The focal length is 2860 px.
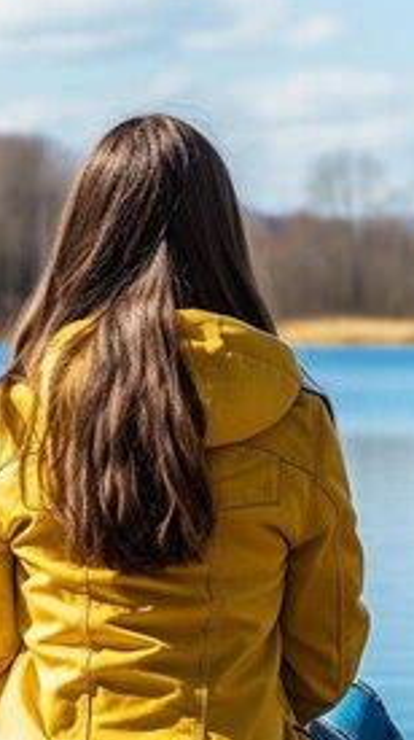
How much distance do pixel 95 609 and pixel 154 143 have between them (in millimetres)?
659

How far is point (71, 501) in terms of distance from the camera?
12.9 ft

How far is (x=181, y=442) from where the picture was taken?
12.8ft

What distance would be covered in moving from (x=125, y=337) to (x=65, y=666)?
1.52 ft

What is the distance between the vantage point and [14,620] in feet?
13.5

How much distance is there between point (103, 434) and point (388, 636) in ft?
37.7

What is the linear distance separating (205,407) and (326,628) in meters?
0.39

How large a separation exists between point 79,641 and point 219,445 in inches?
13.2

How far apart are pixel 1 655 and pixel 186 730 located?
1.16ft

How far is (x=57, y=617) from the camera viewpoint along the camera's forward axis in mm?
3987

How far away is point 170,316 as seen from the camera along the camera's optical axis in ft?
13.0

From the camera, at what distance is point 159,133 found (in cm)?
404

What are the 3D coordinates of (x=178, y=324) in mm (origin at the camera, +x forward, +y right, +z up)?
(3974, -39, 63)

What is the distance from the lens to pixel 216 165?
4050mm

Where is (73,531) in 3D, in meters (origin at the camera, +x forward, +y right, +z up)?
(3.94, -0.18, -0.22)

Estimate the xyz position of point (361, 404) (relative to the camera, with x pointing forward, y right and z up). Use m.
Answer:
(46.56, 2.51, -0.57)

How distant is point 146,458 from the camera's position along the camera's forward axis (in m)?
3.93

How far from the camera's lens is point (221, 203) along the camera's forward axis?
4.04 m
